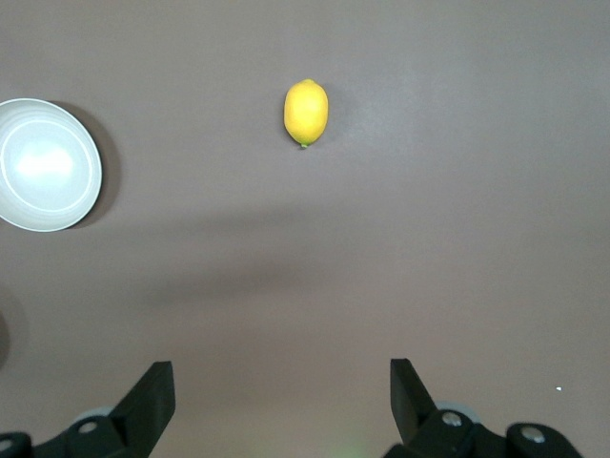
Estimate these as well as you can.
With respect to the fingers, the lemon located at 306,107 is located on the right.
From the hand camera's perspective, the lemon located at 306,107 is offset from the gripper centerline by 19 cm up.
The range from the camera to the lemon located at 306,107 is 50 cm.
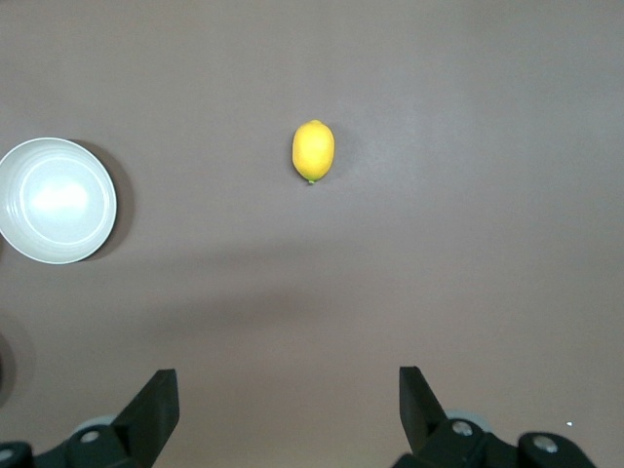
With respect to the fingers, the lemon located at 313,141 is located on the right.
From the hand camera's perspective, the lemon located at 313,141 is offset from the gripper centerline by 15 cm up.
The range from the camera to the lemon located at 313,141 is 54 cm.
